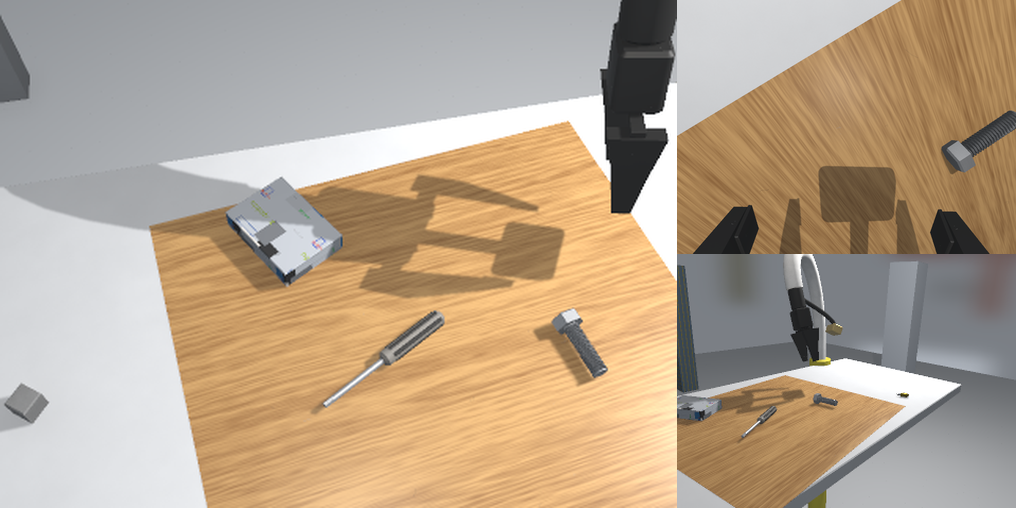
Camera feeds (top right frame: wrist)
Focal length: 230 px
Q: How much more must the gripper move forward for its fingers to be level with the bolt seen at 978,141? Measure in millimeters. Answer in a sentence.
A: In the gripper's forward direction, the gap from the tips to the bolt seen at 978,141 measures 95mm.
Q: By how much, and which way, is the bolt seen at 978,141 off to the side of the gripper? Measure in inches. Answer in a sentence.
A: With respect to the gripper tips, the lateral displacement of the bolt seen at 978,141 is 4.4in right.
